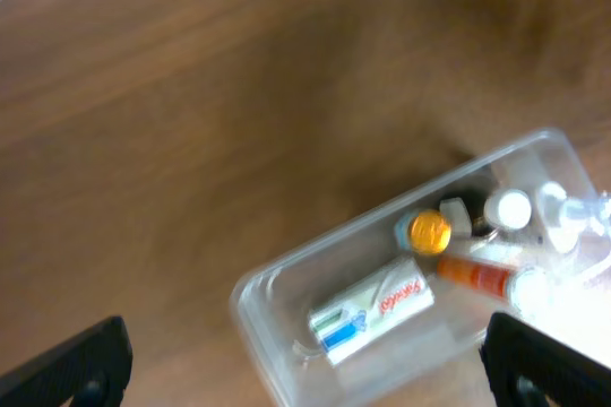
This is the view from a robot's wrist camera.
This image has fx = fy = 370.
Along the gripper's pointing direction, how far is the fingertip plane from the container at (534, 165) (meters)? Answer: 0.265 m
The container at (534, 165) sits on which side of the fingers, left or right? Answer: right
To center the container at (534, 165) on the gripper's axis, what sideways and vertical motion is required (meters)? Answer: right by 0.217 m and down by 0.050 m
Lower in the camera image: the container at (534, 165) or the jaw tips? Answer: the jaw tips
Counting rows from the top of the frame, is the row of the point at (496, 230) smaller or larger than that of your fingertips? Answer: smaller
